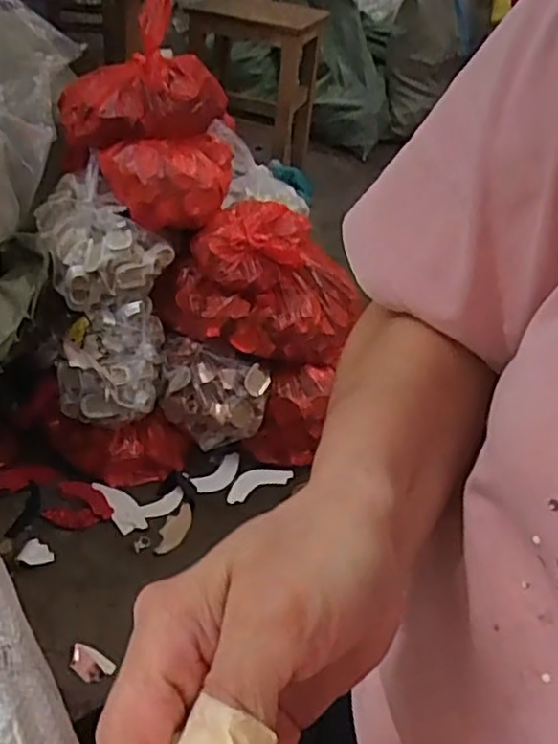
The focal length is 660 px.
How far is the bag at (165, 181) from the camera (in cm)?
109.9
